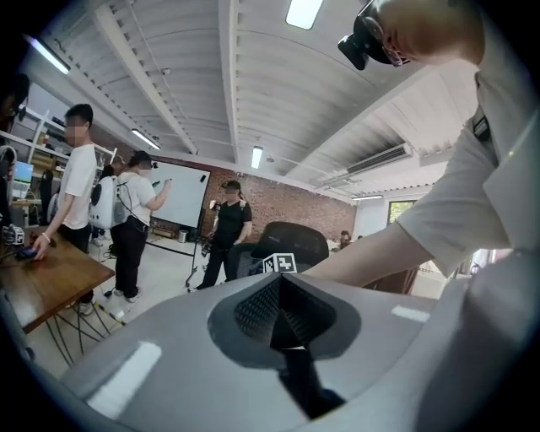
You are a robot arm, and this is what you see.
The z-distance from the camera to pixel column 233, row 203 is 1.6 metres.
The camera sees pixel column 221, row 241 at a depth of 1.5 metres.
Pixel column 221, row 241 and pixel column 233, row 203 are 0.5 metres apart.
